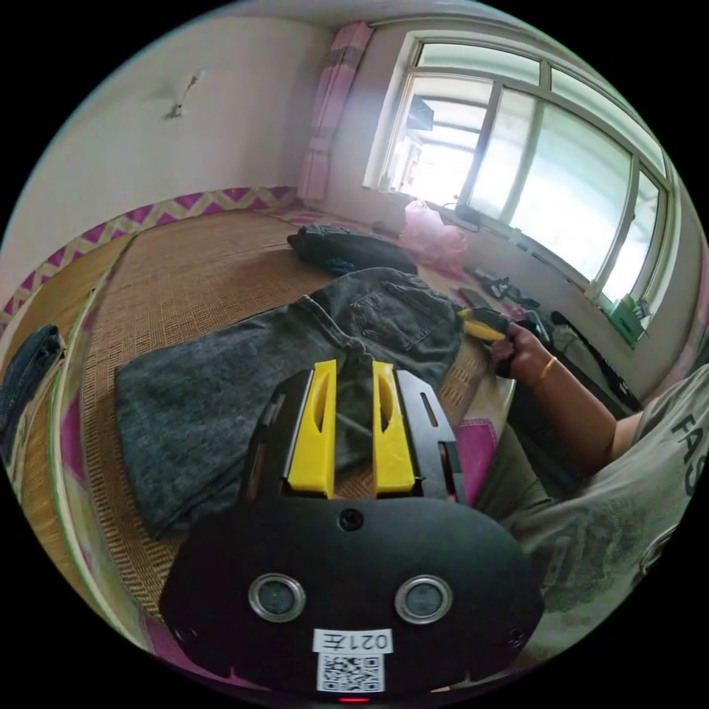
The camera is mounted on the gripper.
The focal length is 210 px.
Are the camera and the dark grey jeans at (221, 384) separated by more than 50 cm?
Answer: No.
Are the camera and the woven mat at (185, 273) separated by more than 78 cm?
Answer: No.
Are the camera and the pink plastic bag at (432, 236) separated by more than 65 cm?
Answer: Yes.
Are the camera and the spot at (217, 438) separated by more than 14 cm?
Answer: Yes.
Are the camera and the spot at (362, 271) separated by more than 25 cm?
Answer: Yes.
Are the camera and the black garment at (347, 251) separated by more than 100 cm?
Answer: No.
